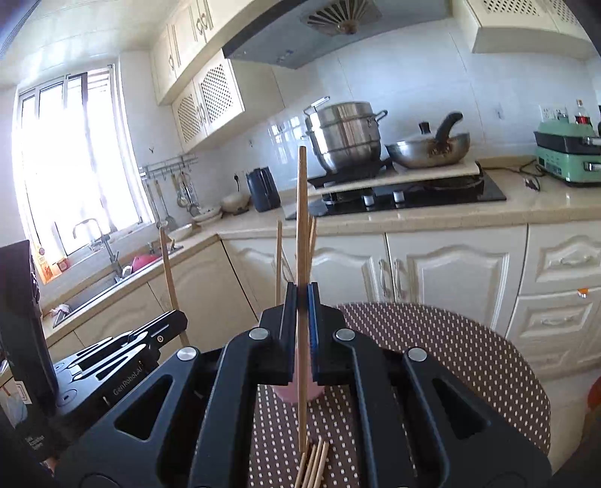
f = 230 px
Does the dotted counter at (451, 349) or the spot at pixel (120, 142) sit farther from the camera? spot at pixel (120, 142)
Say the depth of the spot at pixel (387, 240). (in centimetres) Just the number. 61.7
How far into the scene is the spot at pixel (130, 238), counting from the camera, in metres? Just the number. 1.192
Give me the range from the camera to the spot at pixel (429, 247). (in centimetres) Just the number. 55.0
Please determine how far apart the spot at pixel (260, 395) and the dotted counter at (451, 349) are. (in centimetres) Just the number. 29.8
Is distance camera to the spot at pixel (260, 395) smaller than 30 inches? Yes.
